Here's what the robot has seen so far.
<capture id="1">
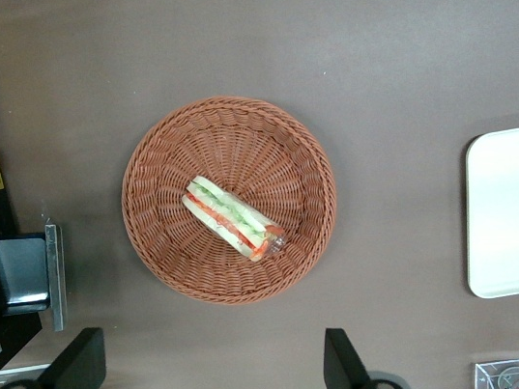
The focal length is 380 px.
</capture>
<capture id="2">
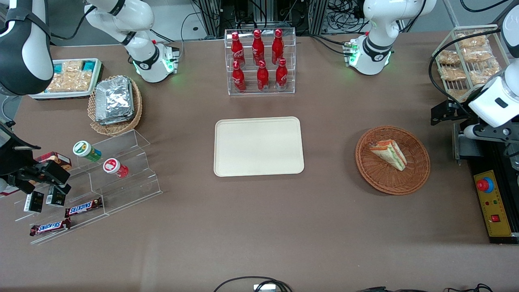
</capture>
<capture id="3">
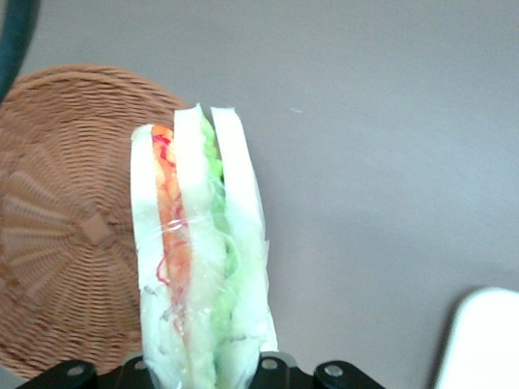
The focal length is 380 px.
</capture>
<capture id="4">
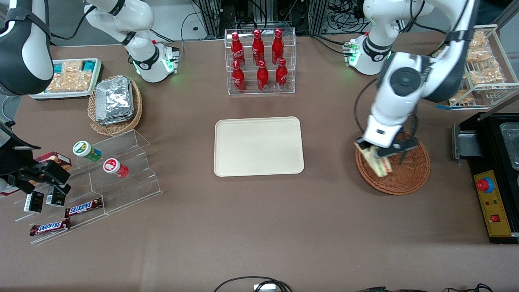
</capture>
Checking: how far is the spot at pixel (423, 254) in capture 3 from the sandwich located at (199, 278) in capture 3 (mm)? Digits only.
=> 293
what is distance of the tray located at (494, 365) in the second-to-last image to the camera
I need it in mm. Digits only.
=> 347
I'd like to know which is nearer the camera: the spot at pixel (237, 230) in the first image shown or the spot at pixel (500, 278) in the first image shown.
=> spot at pixel (237, 230) in the first image shown
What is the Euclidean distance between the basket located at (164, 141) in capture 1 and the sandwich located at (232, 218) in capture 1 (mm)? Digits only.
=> 144
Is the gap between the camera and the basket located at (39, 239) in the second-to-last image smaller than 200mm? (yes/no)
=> no
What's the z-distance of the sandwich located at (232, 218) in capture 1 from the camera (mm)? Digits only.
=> 477
